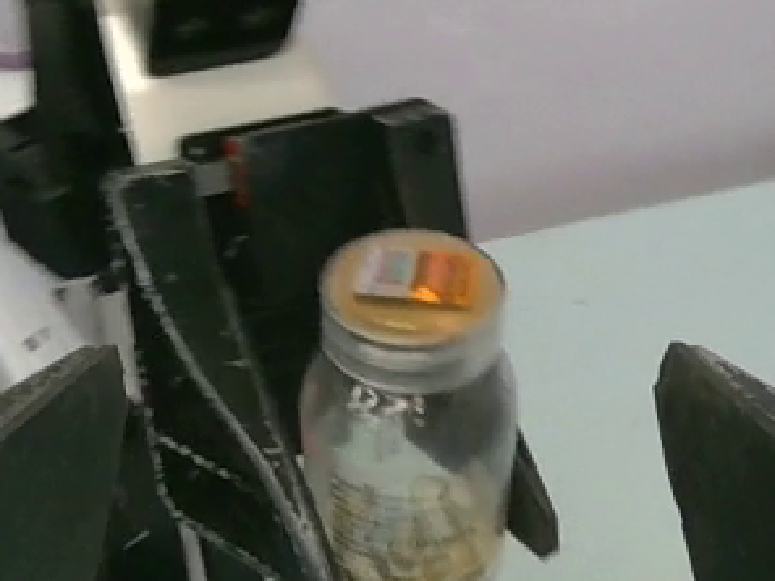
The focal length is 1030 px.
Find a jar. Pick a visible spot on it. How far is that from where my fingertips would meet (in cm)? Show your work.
Where the fingertips would meet: at (388, 360), depth: about 14.9 cm
Jar: at (412, 420), depth: about 21.2 cm
Forward = object depth - fingertip depth = 21.2 - 14.9 = 6.3 cm
Right of the fingertips: about 0.4 cm
Down from the fingertips: about 1.9 cm
Total distance = sqrt(forward^2 + right^2 + down^2) = sqrt(6.3^2 + 0.4^2 + 1.9^2) = 6.6 cm
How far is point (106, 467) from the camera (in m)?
0.139
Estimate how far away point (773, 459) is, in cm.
10.3
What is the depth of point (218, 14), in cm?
26.3
